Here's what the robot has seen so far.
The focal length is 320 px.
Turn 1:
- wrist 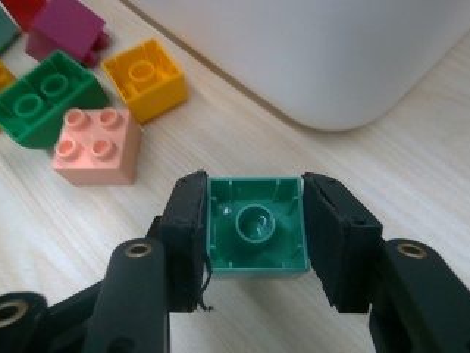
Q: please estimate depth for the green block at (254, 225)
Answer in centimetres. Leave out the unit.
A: 10.0
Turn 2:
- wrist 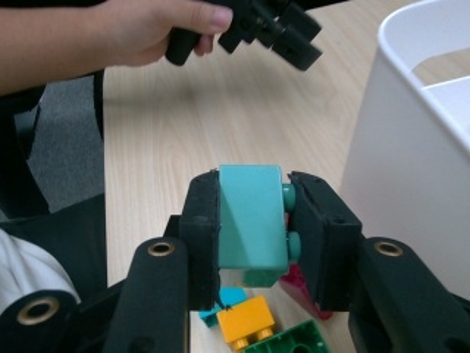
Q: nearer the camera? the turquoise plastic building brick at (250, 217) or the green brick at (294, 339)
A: turquoise plastic building brick
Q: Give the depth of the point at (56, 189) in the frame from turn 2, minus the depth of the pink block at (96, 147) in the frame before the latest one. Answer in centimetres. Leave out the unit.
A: 93.7
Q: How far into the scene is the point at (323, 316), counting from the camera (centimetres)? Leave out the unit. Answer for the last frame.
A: 20.9
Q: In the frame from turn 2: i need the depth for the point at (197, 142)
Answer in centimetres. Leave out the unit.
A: 32.4
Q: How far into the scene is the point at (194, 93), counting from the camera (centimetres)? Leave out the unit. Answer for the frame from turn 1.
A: 17.8
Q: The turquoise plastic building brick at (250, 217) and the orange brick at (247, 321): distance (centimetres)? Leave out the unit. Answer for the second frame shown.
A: 12.6
